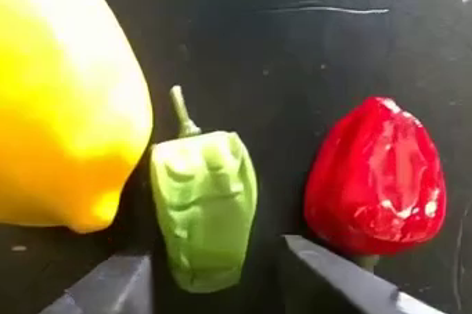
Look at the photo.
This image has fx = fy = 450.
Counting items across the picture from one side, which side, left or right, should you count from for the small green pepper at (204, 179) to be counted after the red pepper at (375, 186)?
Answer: right
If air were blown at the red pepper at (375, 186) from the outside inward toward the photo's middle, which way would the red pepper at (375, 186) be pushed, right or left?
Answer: left
